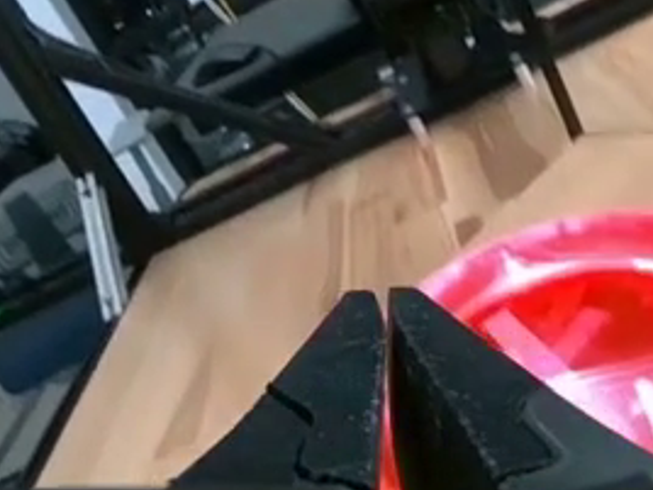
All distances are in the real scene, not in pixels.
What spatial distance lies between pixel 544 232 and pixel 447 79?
415 millimetres

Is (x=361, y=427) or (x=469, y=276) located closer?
(x=361, y=427)

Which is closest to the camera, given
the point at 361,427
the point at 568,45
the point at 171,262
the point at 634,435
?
the point at 361,427

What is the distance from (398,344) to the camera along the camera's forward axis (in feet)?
0.29

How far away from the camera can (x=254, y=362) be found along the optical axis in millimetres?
530

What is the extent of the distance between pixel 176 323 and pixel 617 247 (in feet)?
1.35

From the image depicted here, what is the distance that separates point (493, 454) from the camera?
0.06 metres

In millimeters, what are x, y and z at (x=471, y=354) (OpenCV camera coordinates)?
(15, 11, 83)

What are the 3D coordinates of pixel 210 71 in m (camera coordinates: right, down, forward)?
(-0.171, -0.256, 1.147)

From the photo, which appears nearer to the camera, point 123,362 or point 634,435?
point 634,435

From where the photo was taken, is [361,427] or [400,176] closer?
[361,427]

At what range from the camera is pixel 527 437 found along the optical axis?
67mm

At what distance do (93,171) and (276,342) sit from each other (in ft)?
1.14

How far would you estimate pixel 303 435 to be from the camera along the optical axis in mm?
67

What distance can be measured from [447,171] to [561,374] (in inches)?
14.19

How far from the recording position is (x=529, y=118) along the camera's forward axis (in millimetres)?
638

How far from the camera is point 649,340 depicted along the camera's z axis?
0.28 metres

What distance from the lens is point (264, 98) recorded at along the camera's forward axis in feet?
3.64

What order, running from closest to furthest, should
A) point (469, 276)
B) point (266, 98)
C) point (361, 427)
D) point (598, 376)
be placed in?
1. point (361, 427)
2. point (598, 376)
3. point (469, 276)
4. point (266, 98)

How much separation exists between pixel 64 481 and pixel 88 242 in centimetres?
30.4

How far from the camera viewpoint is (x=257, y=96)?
1.11 meters

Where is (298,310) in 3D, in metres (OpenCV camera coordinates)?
(-0.020, 0.045, 0.557)

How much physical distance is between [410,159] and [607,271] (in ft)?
1.25
